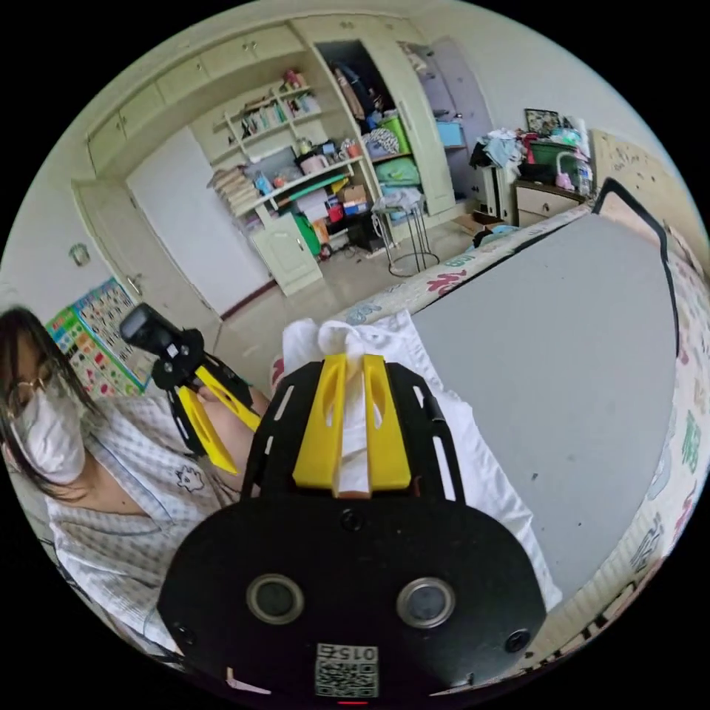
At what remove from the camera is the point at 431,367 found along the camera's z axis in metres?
0.33

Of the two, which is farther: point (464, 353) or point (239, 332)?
point (239, 332)

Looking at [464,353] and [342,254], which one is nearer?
[464,353]

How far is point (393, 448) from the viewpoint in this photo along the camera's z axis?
2.72 inches

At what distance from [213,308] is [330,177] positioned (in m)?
2.11

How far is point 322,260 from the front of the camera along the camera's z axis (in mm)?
2318

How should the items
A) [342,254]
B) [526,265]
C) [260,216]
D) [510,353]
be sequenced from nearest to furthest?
[510,353] < [526,265] < [260,216] < [342,254]

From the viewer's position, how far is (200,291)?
2129mm

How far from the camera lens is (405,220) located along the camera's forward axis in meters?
1.93

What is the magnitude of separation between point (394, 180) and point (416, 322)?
7.108ft

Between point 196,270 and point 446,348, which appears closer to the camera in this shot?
point 446,348

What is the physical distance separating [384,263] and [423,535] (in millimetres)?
2033

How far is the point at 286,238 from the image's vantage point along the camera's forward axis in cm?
169.7

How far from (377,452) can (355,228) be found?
238.3cm

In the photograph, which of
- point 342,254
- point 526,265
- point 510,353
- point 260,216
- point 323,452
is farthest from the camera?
point 342,254

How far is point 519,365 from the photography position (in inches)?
10.24

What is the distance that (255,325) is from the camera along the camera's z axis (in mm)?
2015

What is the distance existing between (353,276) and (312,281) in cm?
48.3

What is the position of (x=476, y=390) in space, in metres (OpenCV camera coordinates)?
(0.177, 0.043, 0.276)

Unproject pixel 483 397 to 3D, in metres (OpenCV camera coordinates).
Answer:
(0.182, 0.052, 0.265)

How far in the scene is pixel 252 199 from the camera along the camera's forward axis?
1379 mm

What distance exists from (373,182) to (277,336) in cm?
173.1

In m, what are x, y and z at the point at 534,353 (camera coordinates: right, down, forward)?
(0.279, -0.012, 0.257)
